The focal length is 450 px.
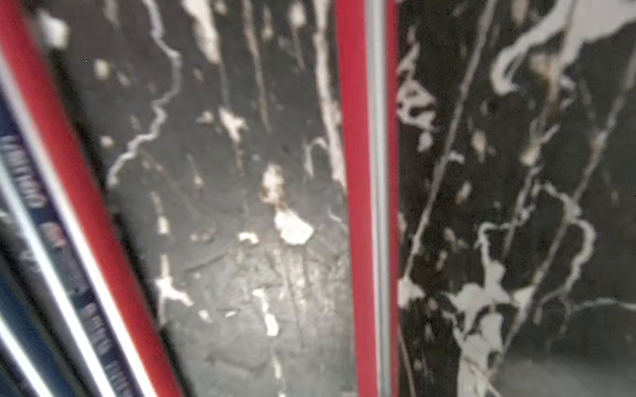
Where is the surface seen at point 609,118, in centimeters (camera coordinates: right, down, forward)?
(4.3, -1.1, 6.1)

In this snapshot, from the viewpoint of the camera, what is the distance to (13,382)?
12.3 centimetres

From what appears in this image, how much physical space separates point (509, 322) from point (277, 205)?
0.155 feet

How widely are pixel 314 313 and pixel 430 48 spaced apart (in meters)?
0.051

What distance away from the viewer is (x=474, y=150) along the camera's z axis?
0.227 ft

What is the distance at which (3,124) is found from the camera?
8.8 cm

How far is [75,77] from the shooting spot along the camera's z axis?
86 mm

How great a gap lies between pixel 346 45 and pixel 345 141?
0.59 inches

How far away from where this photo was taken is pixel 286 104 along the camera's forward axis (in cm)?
7.6

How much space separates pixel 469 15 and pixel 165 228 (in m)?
0.065

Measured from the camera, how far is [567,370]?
7.7 centimetres

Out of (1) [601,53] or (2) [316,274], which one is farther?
(2) [316,274]

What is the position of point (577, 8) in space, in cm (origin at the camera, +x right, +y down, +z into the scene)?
(3.5, -2.4, 5.9)

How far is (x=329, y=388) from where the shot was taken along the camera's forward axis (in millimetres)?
95

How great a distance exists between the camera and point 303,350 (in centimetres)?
9.3

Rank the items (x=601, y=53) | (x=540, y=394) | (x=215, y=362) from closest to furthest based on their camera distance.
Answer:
(x=601, y=53)
(x=540, y=394)
(x=215, y=362)

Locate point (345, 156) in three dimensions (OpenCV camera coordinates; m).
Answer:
(0.005, -0.006, 0.075)

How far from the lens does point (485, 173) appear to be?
0.070 metres

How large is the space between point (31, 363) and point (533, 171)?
0.114m

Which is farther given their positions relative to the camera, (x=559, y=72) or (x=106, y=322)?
(x=106, y=322)

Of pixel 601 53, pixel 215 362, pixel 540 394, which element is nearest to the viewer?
pixel 601 53

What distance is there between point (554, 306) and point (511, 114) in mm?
33

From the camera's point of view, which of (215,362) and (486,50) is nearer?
(486,50)
